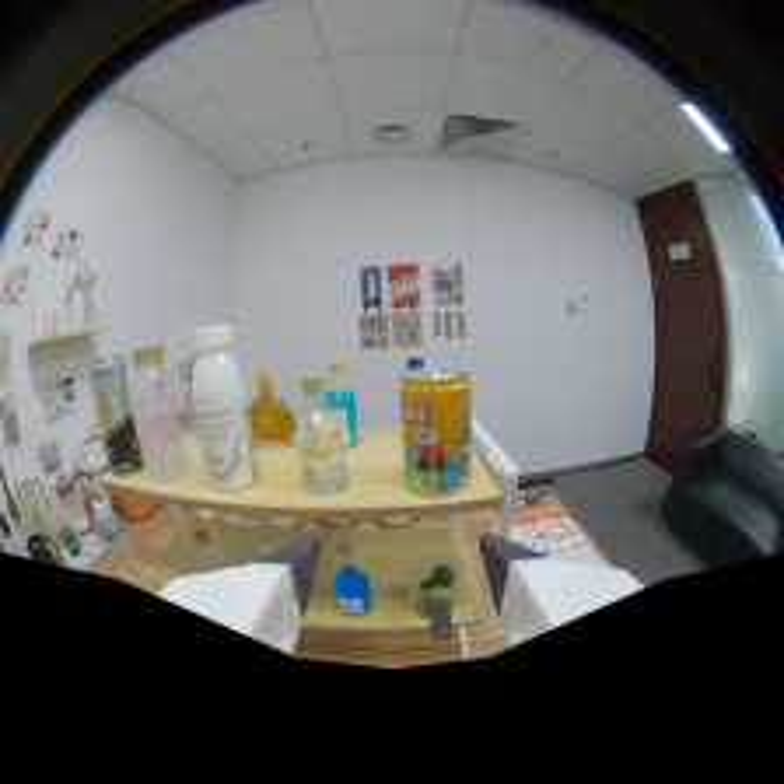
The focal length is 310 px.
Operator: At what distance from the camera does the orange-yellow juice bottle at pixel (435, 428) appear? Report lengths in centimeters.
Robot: 21.7 centimeters
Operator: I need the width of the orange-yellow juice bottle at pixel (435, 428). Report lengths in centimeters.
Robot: 5.0 centimeters
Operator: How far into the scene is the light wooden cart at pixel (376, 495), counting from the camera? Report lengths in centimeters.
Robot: 24.0 centimeters
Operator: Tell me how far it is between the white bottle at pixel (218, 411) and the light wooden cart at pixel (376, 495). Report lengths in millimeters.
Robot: 150 millimeters
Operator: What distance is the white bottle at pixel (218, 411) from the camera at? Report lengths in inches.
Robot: 9.0 inches
